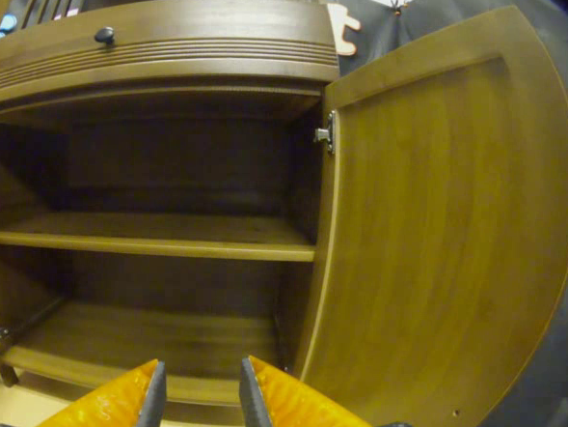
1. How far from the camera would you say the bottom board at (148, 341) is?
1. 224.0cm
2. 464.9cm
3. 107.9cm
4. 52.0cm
4
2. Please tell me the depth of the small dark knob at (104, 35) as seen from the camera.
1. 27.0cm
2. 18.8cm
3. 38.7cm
1
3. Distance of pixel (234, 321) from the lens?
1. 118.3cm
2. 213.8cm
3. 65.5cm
3
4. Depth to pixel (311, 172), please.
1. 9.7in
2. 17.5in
2
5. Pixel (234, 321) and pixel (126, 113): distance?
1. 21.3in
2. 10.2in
1
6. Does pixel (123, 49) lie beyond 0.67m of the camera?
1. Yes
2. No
2
